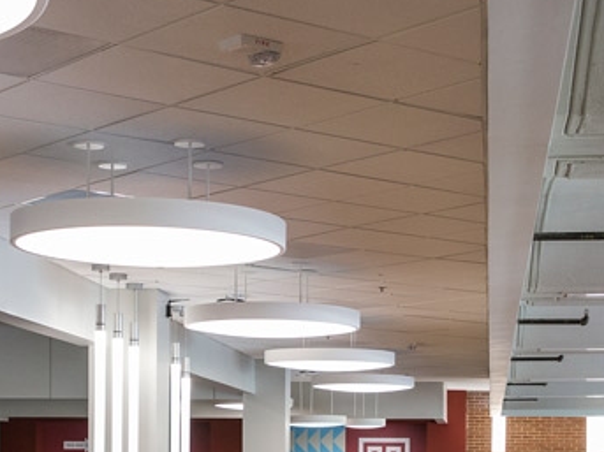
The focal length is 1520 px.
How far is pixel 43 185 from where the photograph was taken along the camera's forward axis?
6.99 metres

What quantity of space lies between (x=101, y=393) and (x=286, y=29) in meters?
5.07

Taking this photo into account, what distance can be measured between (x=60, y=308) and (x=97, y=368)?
0.74 meters

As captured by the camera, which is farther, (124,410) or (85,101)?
(124,410)

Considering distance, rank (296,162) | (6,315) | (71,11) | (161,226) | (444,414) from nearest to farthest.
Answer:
1. (71,11)
2. (161,226)
3. (296,162)
4. (6,315)
5. (444,414)

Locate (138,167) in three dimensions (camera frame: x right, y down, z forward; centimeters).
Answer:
(-72, -25, 661)

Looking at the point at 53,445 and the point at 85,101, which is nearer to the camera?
the point at 85,101

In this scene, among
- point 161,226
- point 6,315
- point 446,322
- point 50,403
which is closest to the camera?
point 161,226

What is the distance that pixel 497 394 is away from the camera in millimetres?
16845

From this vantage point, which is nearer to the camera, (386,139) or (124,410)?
(386,139)

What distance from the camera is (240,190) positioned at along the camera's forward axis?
7149 mm

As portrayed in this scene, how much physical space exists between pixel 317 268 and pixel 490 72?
606 cm

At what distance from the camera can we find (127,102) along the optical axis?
17.8 ft

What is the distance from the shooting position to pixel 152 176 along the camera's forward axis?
6.82 meters

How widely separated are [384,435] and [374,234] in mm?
17224

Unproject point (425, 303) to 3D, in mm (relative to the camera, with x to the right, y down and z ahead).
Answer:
(933, 591, 11660)

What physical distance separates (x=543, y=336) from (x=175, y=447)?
9.33 ft

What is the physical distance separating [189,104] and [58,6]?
1234mm

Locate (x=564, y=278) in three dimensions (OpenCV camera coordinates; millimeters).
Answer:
(1342, 273, 7935)

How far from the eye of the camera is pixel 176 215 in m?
5.38

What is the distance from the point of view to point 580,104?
4249 mm

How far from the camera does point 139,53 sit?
4769 millimetres

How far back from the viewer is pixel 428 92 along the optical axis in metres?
5.24
